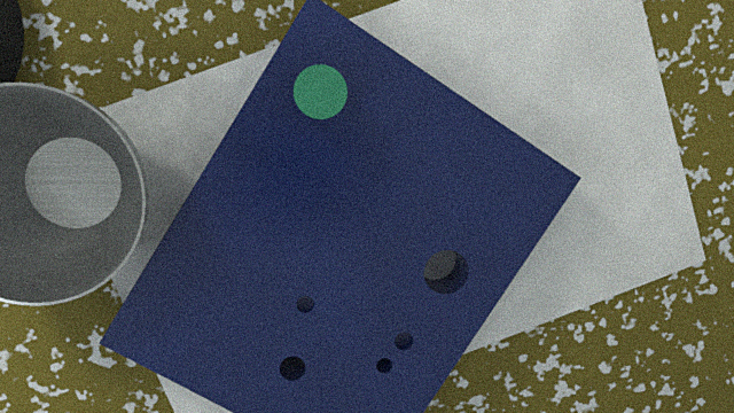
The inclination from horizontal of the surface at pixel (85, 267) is 62 deg.
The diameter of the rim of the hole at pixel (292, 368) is 1.5 centimeters.
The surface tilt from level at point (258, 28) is 0 deg.
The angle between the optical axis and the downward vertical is 11 deg.
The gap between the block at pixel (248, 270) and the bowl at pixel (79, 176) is 1.1 centimeters.
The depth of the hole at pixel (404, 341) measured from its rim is 0.6 centimeters.
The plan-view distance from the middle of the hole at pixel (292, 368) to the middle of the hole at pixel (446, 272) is 10.1 centimeters.
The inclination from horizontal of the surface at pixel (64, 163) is 0 deg.
